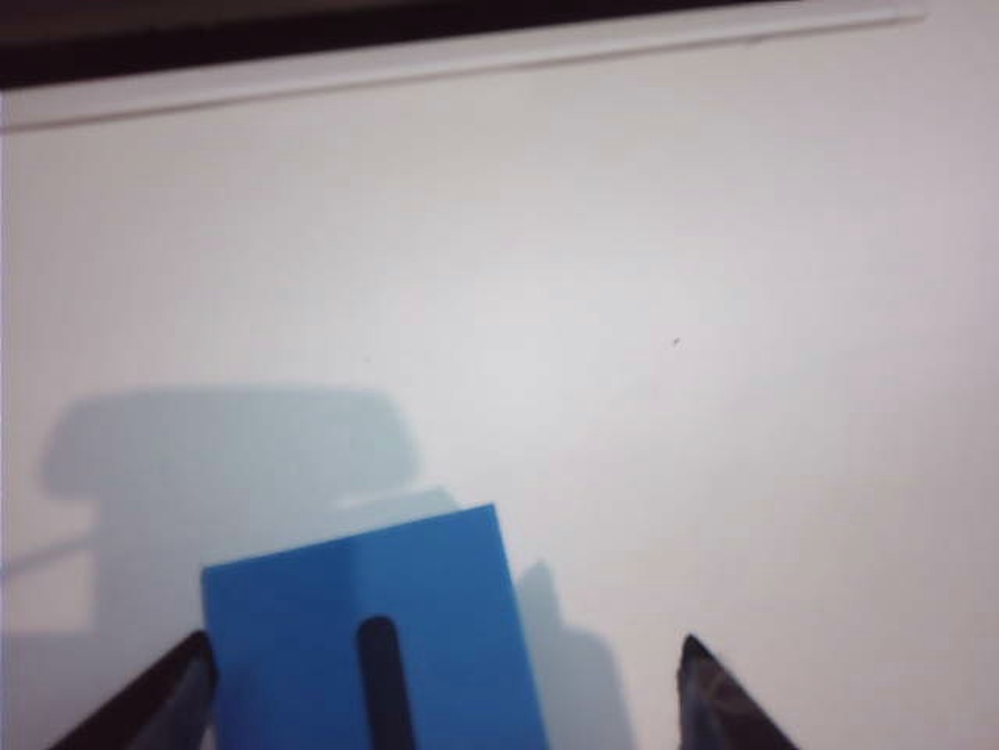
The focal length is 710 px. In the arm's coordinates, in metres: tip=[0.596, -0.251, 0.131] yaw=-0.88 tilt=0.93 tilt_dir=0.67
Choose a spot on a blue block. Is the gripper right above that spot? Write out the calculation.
Blue block: pixel (286, 613)
Going straight down, the gripper lands at: (449, 667)
Error right in the image ≈ -0.027 m
Error up in the image ≈ 0.008 m
Image right, in the arm's axes = (cos(yaw), sin(yaw)) = (cos(-0.88), sin(-0.88)) = (0.637, -0.771)
Image up, in the arm's axes = (-sin(yaw), cos(yaw)) = (0.771, 0.637)
Move = error right × image right + error up × image up = -0.027 × (0.637, -0.771) + 0.008 × (0.771, 0.637) = (-0.011, 0.026) m
Goal = tip + move = (0.596, -0.251) + (-0.011, 0.026) = (0.585, -0.225) m
Distance to move = √((-0.011)² + 0.026²) = 0.028 m
Lined up (within 0.02 m)? 0.028 ≥ 0.02, so no
